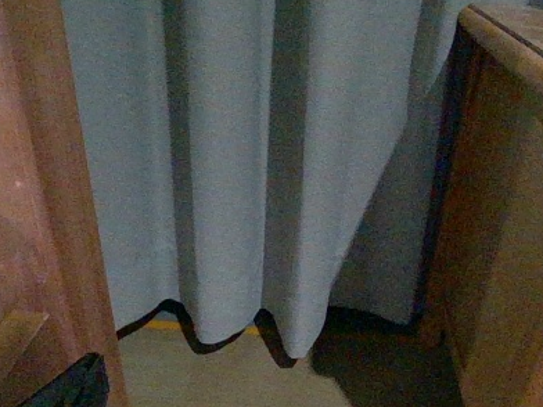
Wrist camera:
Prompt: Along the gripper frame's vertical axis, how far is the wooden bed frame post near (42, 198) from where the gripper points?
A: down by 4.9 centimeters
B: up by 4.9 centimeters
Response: A

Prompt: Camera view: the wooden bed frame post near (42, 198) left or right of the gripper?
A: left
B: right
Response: A

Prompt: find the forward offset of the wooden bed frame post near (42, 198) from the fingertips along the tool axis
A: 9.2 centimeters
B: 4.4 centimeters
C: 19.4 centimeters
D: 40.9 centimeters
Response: C

